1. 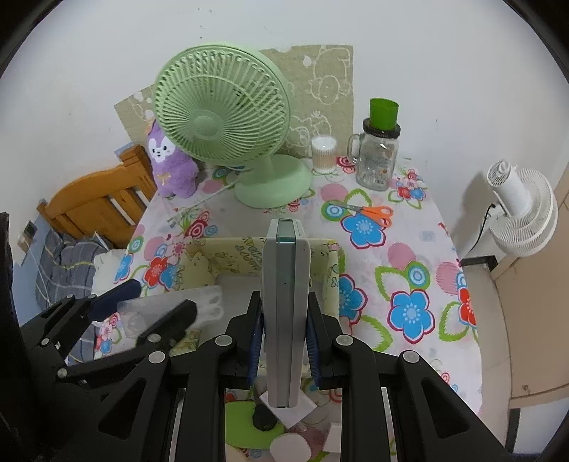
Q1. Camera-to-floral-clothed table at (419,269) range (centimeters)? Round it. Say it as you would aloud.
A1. thirty-one centimetres

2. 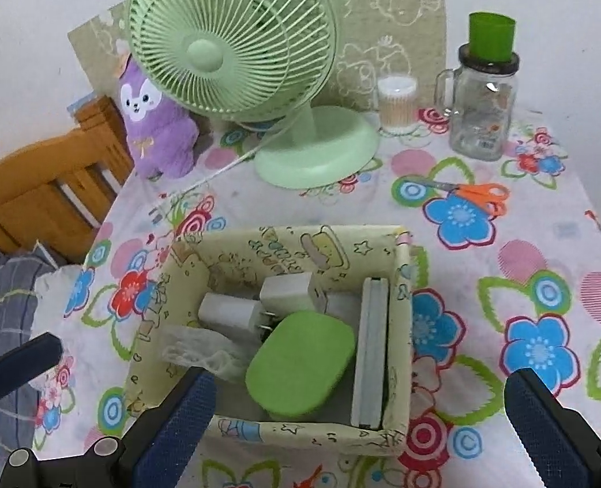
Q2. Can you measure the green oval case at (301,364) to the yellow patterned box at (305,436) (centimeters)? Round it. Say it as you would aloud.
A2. eight centimetres

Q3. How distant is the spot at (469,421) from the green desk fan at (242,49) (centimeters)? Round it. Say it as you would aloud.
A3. thirty-six centimetres

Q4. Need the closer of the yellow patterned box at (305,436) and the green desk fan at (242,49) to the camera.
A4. the yellow patterned box

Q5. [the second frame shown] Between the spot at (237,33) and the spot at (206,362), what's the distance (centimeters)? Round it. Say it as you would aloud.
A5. twenty-five centimetres

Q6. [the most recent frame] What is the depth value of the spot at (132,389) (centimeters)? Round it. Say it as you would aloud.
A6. twenty-two centimetres

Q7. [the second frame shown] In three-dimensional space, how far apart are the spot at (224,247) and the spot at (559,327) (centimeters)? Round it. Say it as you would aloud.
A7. thirty-one centimetres

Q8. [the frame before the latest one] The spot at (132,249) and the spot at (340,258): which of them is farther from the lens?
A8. the spot at (132,249)

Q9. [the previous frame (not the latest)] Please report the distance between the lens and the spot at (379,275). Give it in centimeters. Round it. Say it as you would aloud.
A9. thirty-two centimetres

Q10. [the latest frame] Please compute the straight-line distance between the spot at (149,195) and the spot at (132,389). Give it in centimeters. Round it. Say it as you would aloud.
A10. thirty-eight centimetres

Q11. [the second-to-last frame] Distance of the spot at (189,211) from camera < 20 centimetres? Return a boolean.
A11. false

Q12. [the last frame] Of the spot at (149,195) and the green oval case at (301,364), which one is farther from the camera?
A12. the spot at (149,195)

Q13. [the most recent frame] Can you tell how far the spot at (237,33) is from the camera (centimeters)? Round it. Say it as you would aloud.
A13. twenty-five centimetres

